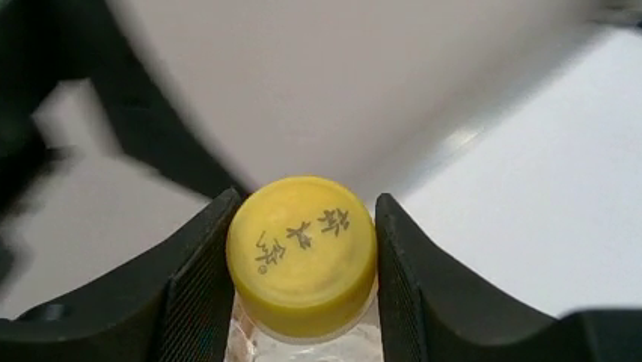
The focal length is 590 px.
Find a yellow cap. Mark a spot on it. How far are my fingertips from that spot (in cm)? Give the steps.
Where the fingertips would meet: at (308, 207), depth ≈ 14.9 cm
Yellow cap: at (300, 245), depth ≈ 12.0 cm
Ahead = object depth - fingertip depth = 12.0 - 14.9 = -2.9 cm
Right of the fingertips ≈ 0.0 cm
Down from the fingertips ≈ 0.4 cm
Distance = √(ahead² + right² + down²) = √((-2.9)² + 0.0² + 0.4²) = 2.9 cm
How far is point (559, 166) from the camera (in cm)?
60.4
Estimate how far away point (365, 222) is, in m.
0.12
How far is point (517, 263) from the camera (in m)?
0.56
